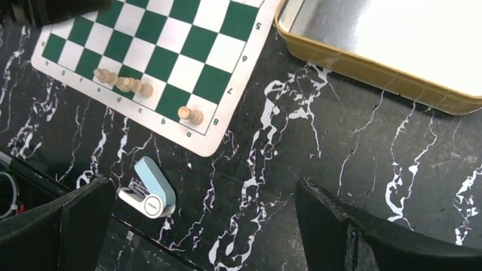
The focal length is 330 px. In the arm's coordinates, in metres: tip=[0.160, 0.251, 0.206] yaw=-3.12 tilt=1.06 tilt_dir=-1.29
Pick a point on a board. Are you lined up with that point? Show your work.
Board: at (177, 36)
Going straight down, the gripper lands at: (291, 187)
Offset right in the picture: about -0.126 m
Offset up in the picture: about 0.179 m
Picture right, in the arm's axes = (cos(yaw), sin(yaw)) = (cos(-3.12), sin(-3.12)) = (-1.000, -0.022)
Picture up, in the arm's axes = (-sin(yaw), cos(yaw)) = (0.022, -1.000)
Move = offset right * picture right + offset up * picture up = -0.126 * (-1.000, -0.022) + 0.179 * (0.022, -1.000) = (0.130, -0.176) m
New position = tip + move = (0.160, 0.251) + (0.130, -0.176) = (0.290, 0.075) m
Length of the move = sqrt(0.130^2 + (-0.176)^2) = 0.219 m
Lined up (within 0.02 m)? 0.219 >= 0.02, so no
